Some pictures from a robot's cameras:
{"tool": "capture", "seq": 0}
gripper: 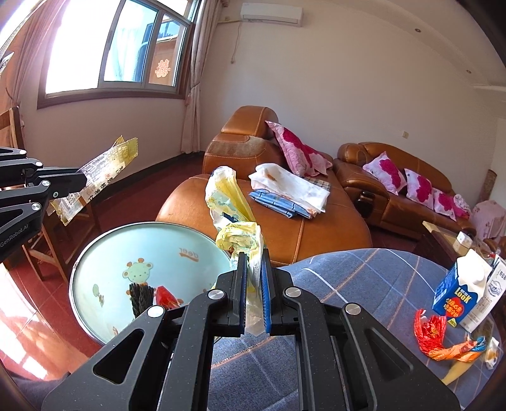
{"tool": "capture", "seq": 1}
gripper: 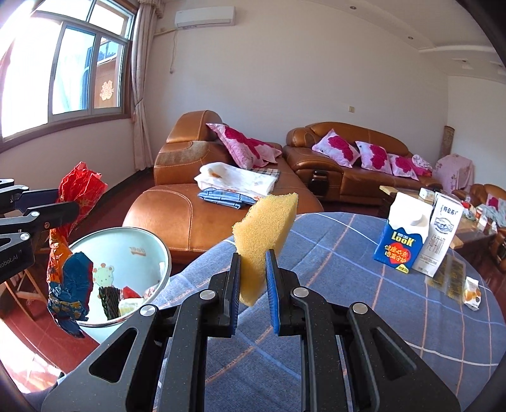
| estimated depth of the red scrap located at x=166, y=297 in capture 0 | 32.2 centimetres. |
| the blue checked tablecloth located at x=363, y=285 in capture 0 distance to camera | 21.7 centimetres. |
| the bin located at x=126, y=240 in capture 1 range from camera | 32.1 centimetres. |
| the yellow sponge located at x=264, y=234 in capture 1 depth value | 13.2 centimetres. |
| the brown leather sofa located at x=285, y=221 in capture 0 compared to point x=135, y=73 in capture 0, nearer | The brown leather sofa located at x=285, y=221 in capture 0. |
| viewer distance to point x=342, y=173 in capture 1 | 171.2 centimetres. |
